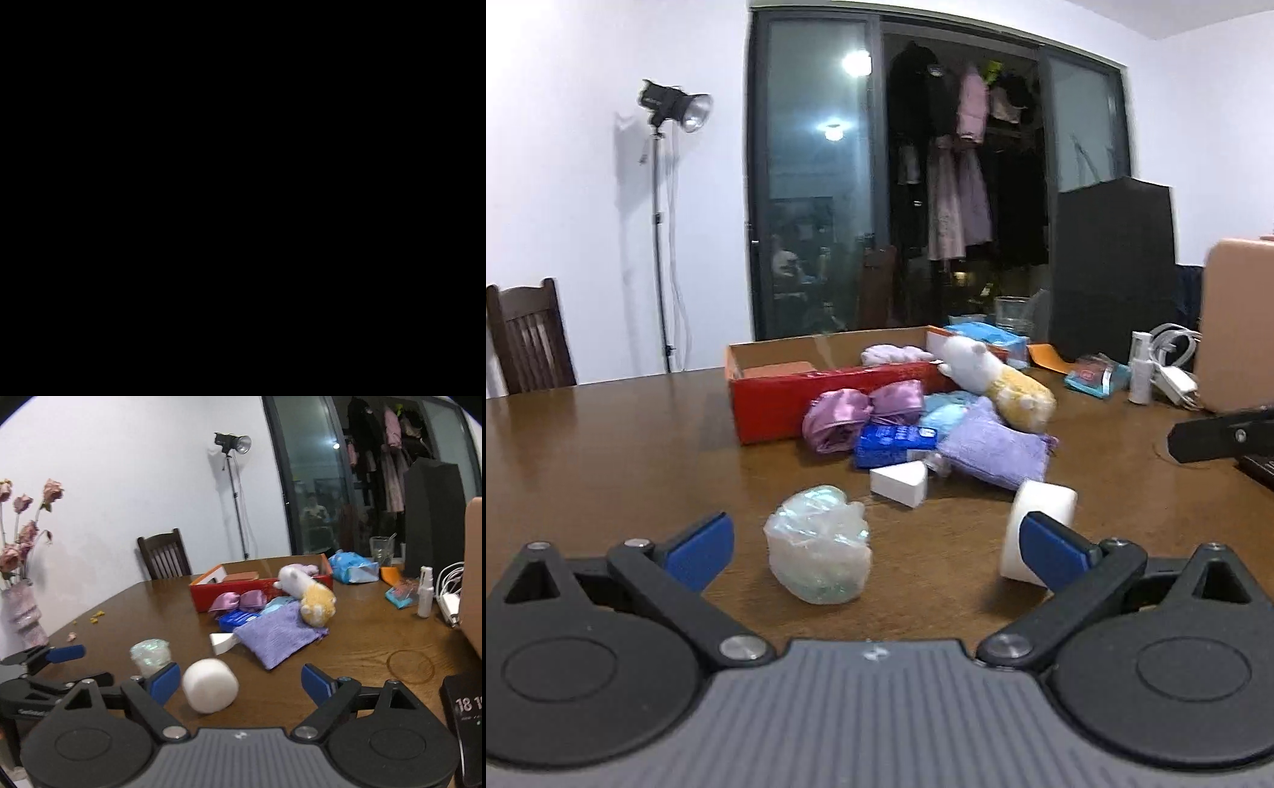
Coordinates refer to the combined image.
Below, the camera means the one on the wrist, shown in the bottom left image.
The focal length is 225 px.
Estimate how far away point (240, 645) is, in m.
0.38
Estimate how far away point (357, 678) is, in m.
0.25
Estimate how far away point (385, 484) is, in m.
2.25
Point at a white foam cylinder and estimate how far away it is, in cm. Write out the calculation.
Position in the image: (210, 685)
Edge pixels: (185, 696), (234, 674)
Apparent span = √((234 - 185)² + (696 - 674)²) = 54 px
Physical span ≈ 5.9 cm
Distance from the camera = focal length · physical span / apparent span = 225 · 5.9 / 54 = 24.6 cm
